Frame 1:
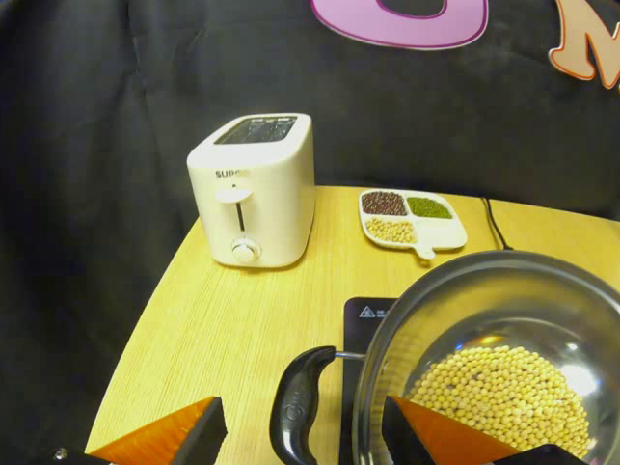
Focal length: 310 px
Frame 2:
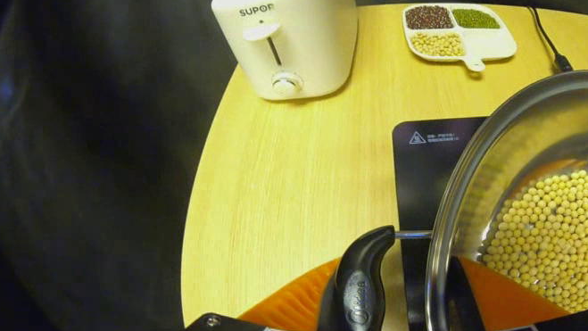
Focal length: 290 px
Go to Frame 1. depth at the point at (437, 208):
18 inches.
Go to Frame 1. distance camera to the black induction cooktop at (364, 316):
10 inches.
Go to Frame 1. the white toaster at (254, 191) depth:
11 inches.
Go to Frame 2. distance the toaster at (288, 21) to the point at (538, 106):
8 inches.
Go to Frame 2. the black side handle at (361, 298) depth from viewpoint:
4 inches.
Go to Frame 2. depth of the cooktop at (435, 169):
8 inches.
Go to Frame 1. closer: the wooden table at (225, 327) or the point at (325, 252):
The wooden table at (225, 327).
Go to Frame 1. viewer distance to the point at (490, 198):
20 inches.
